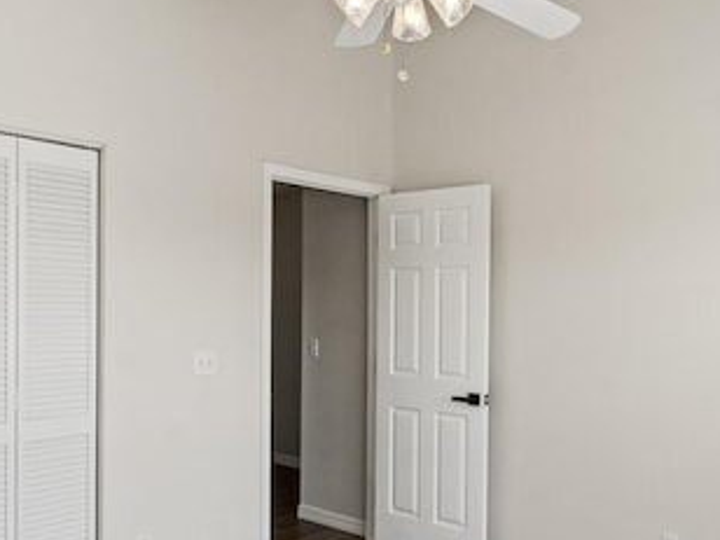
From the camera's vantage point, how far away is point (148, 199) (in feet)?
11.6

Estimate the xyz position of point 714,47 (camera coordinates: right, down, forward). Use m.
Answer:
(1.55, -0.97, 3.19)

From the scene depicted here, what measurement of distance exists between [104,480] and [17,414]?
1.47 ft

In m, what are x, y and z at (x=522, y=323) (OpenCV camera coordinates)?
(0.86, 0.28, 3.83)

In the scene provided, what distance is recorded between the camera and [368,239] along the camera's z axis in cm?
475

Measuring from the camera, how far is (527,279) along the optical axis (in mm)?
3828

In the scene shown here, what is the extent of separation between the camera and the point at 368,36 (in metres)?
2.51

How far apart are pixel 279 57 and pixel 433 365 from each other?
70.3 inches

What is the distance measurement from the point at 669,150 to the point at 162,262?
2.36 m

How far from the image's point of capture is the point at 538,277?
3.78 meters

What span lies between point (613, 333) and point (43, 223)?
8.26ft

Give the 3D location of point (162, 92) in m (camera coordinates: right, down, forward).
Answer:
(-0.85, -0.77, 3.59)

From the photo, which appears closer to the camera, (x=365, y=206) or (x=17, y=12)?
(x=17, y=12)

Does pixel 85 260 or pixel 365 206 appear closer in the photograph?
pixel 85 260

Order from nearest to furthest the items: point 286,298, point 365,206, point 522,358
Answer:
point 522,358 → point 365,206 → point 286,298

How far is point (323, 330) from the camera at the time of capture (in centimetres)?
508

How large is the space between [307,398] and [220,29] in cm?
245

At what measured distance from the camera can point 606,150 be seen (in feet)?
11.7

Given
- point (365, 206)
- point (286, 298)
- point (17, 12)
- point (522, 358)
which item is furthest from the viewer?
point (286, 298)

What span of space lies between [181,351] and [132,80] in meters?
1.20

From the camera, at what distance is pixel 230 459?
3726 millimetres

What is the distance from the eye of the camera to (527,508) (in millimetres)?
3740

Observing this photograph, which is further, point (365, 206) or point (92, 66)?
point (365, 206)
